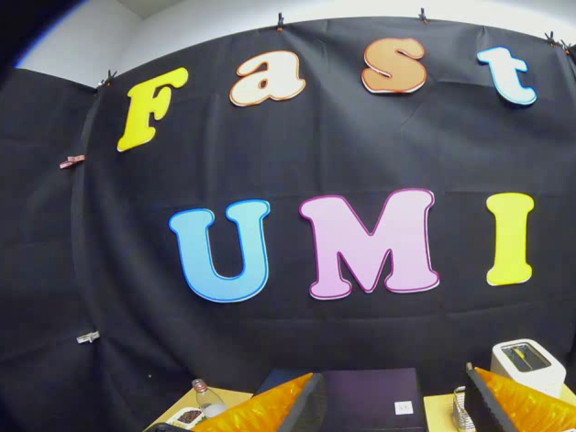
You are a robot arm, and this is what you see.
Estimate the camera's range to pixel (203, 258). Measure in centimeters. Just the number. 94.7
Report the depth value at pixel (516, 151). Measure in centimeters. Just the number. 73.4
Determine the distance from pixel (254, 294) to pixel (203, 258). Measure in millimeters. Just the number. 217
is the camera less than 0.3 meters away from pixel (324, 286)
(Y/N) N
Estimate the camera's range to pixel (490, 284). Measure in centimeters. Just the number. 71.1
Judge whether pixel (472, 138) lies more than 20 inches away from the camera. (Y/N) Y
